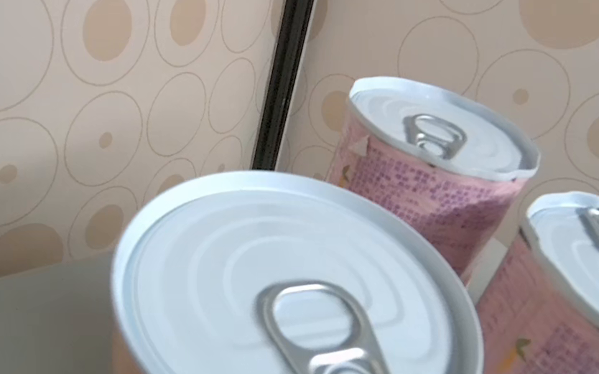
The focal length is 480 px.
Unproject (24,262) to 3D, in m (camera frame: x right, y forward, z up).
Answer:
(-0.292, 0.492, -0.076)

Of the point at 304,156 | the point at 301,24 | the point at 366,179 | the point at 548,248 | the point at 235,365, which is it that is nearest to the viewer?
the point at 235,365

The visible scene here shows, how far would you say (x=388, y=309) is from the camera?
0.342 ft

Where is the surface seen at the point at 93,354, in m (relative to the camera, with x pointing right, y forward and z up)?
(-0.063, 0.141, -0.048)

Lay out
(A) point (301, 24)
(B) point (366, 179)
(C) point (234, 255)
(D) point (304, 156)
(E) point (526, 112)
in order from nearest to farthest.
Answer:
(C) point (234, 255) → (B) point (366, 179) → (E) point (526, 112) → (A) point (301, 24) → (D) point (304, 156)

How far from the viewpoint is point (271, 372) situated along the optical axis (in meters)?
0.084

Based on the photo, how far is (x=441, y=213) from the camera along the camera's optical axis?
167mm

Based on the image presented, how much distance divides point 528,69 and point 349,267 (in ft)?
1.911

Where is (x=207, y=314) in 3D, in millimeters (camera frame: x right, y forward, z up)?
(-18, 89, -23)

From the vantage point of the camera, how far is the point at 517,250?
0.457 ft

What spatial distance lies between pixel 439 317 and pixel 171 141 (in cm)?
55.7

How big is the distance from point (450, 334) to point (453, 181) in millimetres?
69

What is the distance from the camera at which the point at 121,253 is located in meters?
0.094

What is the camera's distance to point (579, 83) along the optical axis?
0.589m

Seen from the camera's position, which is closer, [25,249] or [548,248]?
[548,248]

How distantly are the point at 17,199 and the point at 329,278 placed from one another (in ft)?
1.463

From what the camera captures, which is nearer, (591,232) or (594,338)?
(594,338)

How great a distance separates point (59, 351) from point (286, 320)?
0.086 metres

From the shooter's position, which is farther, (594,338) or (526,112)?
(526,112)

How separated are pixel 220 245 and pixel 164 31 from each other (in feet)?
1.564

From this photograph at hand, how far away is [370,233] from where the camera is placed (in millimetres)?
124

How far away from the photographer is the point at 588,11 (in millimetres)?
565

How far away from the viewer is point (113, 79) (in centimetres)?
49.8
